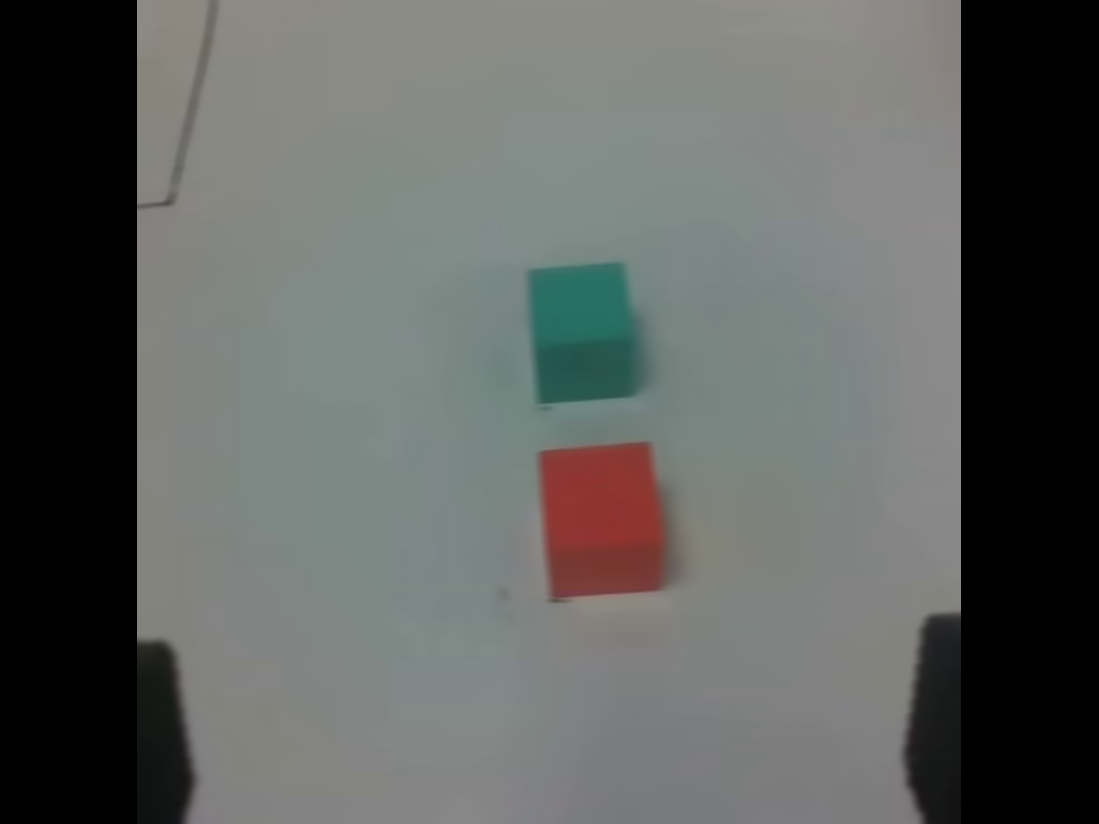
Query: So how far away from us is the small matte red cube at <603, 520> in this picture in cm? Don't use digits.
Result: thirty-three centimetres
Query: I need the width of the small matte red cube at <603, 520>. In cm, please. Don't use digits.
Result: five centimetres
